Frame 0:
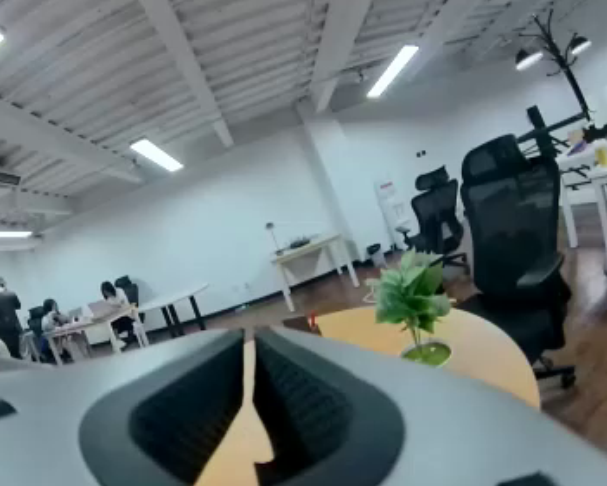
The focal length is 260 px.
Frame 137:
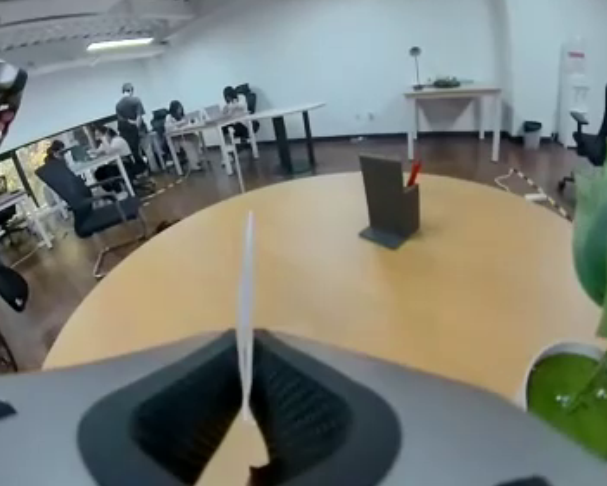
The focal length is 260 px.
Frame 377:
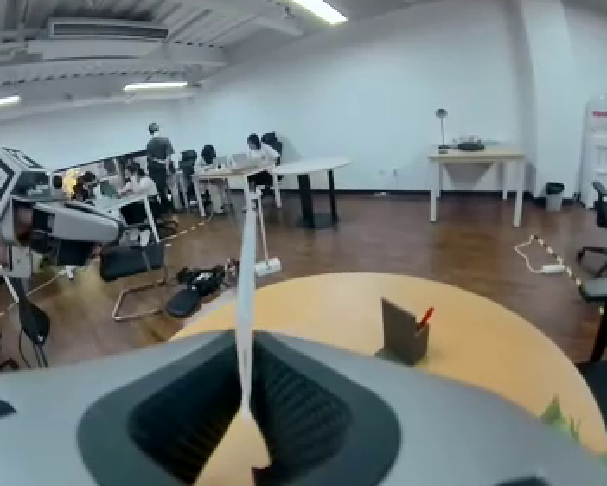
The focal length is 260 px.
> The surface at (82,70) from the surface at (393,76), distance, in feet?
16.6 ft
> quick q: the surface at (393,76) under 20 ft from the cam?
Yes
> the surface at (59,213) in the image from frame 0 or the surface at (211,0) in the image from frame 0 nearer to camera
The surface at (211,0) in the image from frame 0
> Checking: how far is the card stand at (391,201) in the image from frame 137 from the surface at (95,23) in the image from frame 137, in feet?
17.4 ft
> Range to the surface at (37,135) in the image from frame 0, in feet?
5.0 ft
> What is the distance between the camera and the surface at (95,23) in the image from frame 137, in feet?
8.0 ft
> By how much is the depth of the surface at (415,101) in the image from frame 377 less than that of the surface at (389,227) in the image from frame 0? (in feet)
4.1 ft
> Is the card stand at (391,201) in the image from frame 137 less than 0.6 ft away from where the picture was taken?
No
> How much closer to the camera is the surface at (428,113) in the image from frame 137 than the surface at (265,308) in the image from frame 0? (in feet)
2.5 ft
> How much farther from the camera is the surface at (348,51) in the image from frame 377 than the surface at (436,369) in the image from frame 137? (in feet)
9.4 ft
